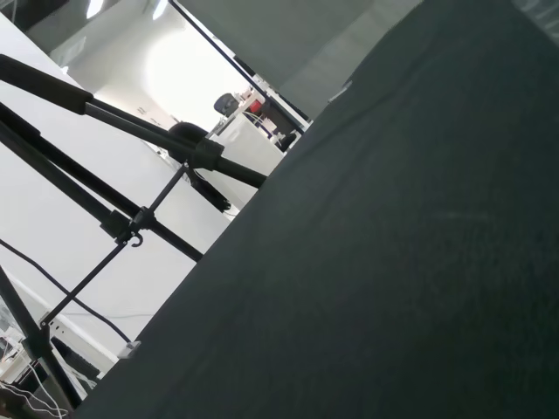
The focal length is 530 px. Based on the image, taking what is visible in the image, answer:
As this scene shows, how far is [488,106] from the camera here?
0.271 metres

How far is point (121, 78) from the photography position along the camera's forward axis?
8470mm

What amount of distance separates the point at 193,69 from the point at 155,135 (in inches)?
313.33

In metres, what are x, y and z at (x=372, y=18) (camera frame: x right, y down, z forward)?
(0.332, -0.706, 1.973)

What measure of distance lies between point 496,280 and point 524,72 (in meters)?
0.149

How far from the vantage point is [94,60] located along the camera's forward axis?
839.7 cm

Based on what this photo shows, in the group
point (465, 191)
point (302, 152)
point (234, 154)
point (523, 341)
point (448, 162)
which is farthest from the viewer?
point (234, 154)

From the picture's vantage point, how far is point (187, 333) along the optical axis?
393 millimetres

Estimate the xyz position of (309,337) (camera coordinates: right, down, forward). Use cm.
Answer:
(1.2, 5.5, 23.1)

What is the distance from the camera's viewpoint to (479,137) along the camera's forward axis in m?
0.249

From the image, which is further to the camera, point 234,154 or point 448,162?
point 234,154

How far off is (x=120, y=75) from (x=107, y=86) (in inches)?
11.32

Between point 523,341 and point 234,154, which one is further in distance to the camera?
point 234,154

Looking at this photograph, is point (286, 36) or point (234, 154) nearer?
point (286, 36)

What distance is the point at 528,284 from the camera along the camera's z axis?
0.150 meters

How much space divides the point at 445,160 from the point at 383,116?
17.5 cm

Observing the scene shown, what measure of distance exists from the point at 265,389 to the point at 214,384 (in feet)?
0.192

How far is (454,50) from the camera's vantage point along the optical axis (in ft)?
1.355

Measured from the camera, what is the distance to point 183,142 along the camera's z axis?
2.261 ft

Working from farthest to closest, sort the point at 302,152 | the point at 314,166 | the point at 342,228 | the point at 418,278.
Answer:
1. the point at 302,152
2. the point at 314,166
3. the point at 342,228
4. the point at 418,278

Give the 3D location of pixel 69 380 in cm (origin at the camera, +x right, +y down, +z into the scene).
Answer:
(-28.1, 22.5, 71.2)

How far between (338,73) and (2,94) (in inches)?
56.23

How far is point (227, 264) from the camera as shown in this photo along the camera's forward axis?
46.2 centimetres
